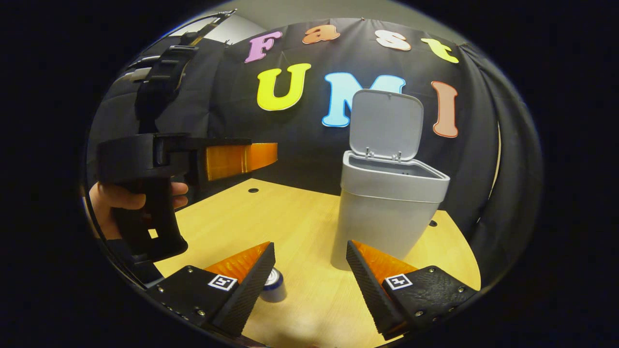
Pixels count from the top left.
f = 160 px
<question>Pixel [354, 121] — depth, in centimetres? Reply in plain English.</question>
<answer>In this image, the depth of pixel [354, 121] is roughly 34.4 centimetres.</answer>
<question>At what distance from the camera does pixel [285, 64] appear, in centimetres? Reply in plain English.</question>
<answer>From the viewpoint of this photo, pixel [285, 64] is 56.5 centimetres away.</answer>
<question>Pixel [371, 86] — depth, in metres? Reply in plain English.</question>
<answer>Pixel [371, 86] appears at a camera distance of 0.484 metres.</answer>
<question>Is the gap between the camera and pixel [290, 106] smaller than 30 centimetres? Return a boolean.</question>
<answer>False</answer>
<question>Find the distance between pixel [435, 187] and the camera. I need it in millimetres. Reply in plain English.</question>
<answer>In camera coordinates, pixel [435, 187] has a depth of 195 millimetres.</answer>
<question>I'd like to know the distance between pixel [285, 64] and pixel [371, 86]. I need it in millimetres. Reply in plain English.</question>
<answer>Measured point to point, pixel [285, 64] and pixel [371, 86] are 451 millimetres apart.</answer>
